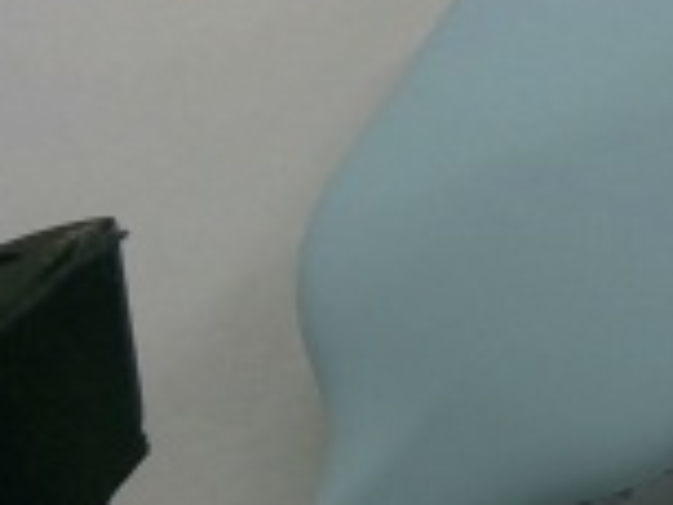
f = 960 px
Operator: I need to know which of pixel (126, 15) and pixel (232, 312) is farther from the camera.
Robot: pixel (126, 15)
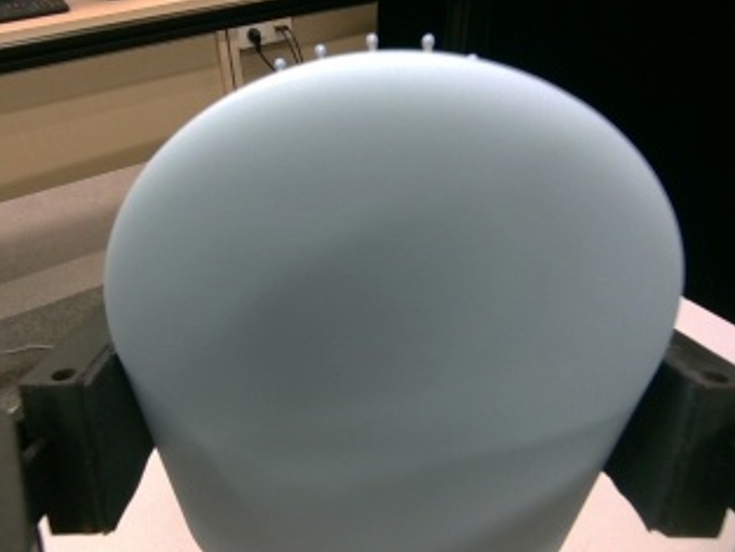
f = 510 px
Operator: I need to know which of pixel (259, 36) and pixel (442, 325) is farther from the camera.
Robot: pixel (259, 36)
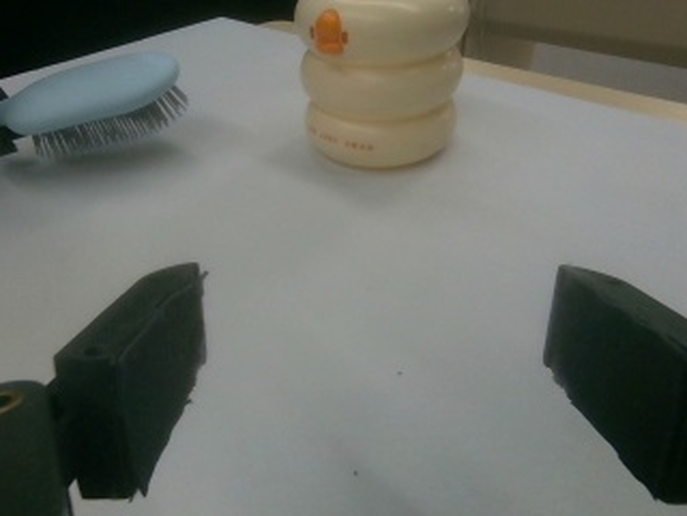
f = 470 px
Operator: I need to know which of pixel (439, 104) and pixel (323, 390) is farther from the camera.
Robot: pixel (439, 104)
